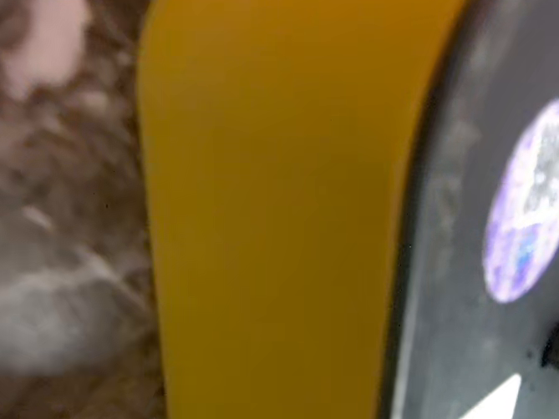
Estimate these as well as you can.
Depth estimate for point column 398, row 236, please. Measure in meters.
About 0.048 m
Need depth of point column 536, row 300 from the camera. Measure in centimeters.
About 7.6 cm
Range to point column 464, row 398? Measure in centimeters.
About 6.9 cm
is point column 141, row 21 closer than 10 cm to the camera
Yes
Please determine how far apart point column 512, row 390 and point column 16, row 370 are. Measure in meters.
About 0.068 m
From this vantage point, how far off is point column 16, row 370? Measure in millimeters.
About 68 mm
